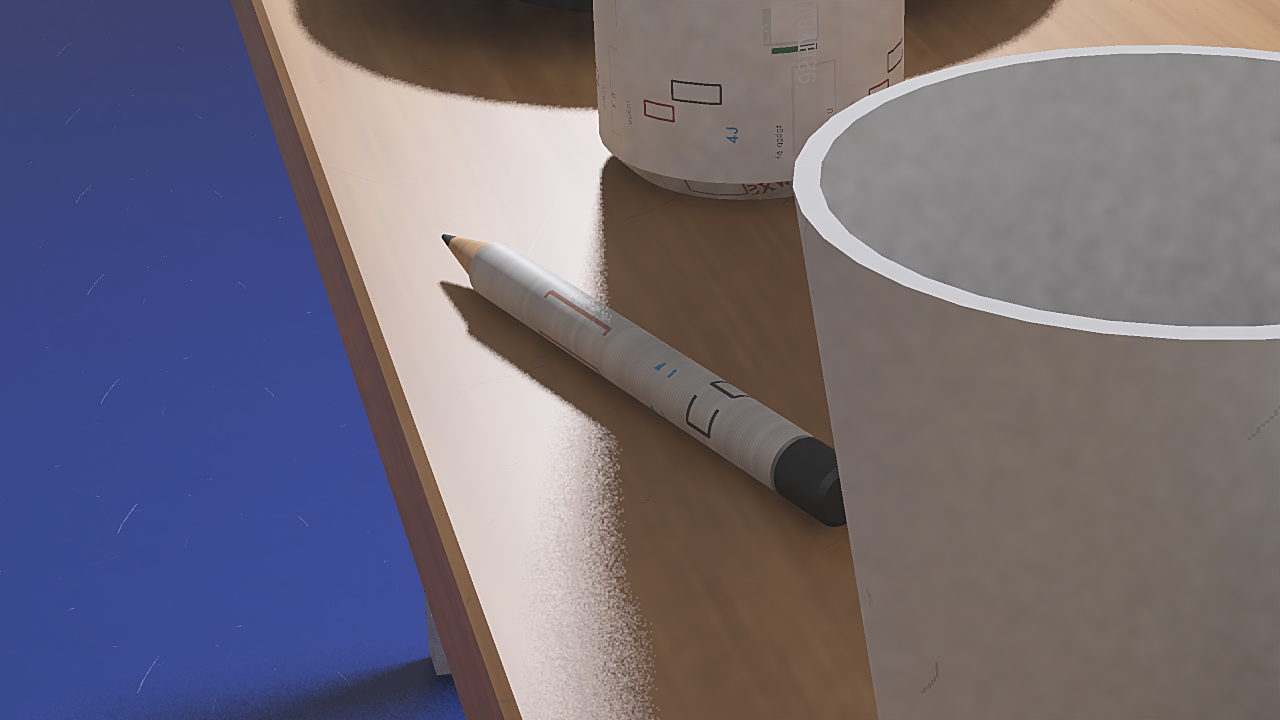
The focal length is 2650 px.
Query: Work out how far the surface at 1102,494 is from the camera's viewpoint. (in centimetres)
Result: 26.9 centimeters
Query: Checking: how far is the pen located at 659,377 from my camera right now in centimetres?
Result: 44.8 centimeters
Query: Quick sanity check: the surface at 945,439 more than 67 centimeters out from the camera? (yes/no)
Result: no
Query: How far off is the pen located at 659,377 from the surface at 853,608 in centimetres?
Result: 6.9 centimeters
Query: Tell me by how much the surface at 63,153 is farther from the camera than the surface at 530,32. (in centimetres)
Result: 252.9 centimeters
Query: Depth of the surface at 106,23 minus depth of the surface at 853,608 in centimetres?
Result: 321.1 centimeters
